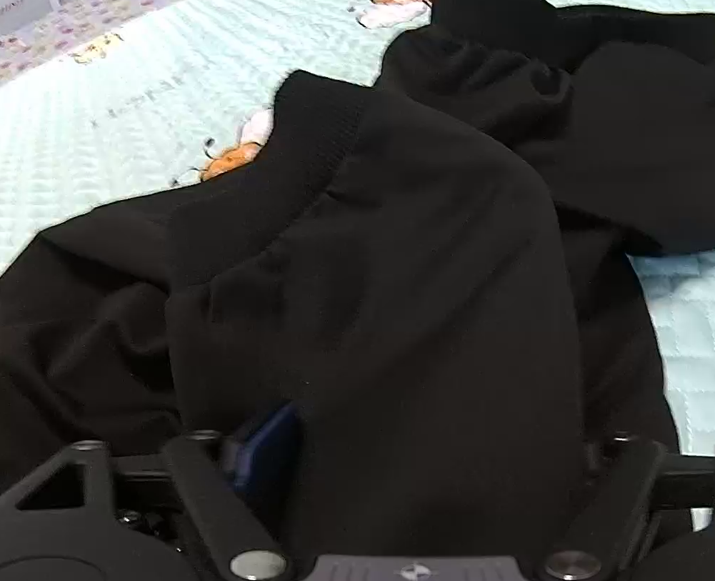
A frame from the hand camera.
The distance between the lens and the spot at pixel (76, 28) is 72.1 cm.
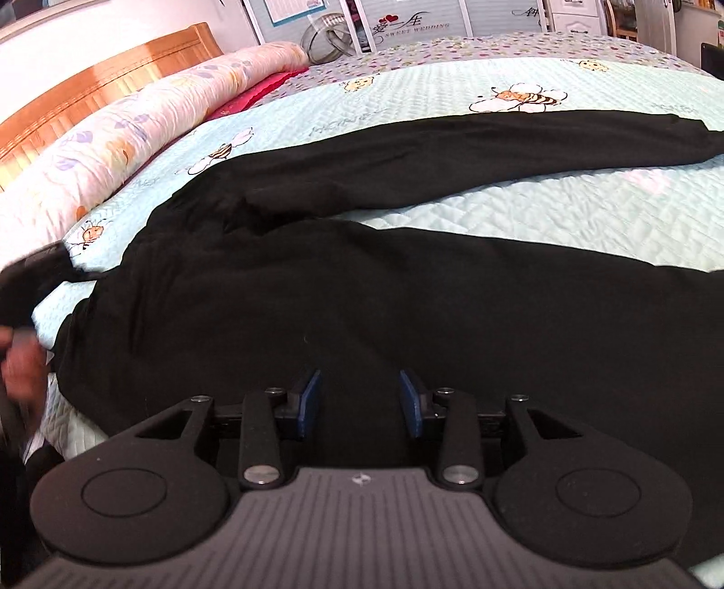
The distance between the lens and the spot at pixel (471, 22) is 159.4 cm.
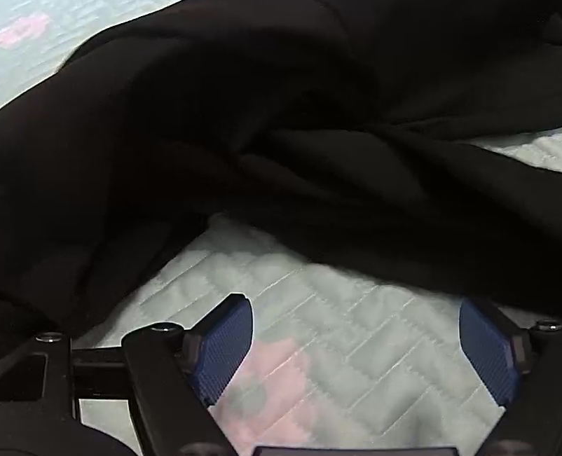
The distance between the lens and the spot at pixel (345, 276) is 21.4 cm.
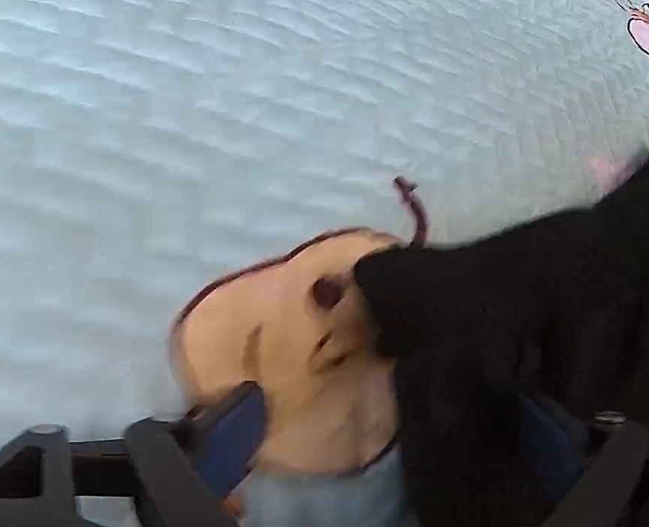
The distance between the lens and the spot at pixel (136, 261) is 15.8 cm.
